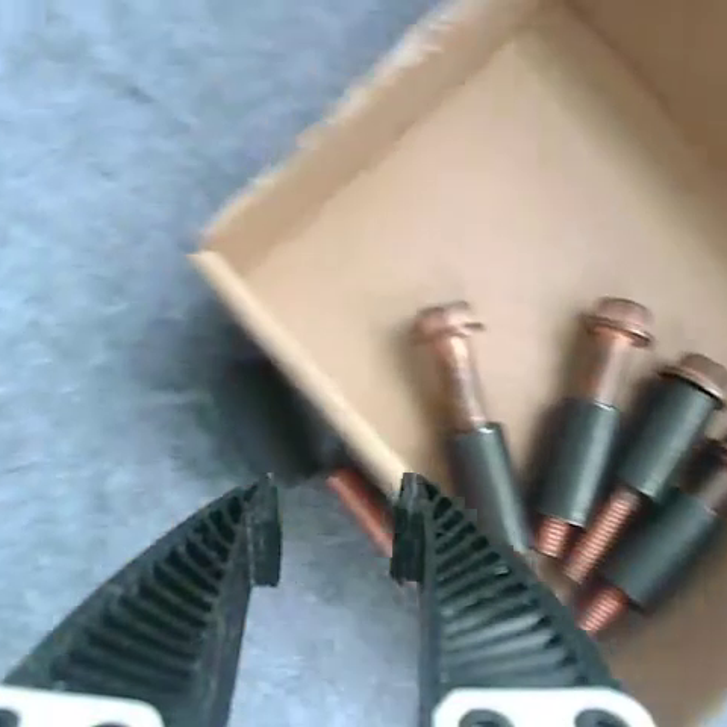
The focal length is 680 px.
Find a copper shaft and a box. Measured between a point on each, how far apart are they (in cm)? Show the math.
Copper shaft: at (597, 541), depth: about 19.2 cm
Box: at (542, 158), depth: about 20.7 cm
Gap across the image: about 11.3 cm
Depth gap = 20.7 - 19.2 = 1.5 cm
Distance = sqrt(gap across the image^2 + depth gap^2) = sqrt(11.3^2 + 1.5^2) = 11.4 cm
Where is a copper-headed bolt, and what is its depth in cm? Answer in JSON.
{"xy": [617, 324], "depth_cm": 19.5}
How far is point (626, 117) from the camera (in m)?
0.210
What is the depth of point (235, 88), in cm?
20.1
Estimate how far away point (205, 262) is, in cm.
14.5
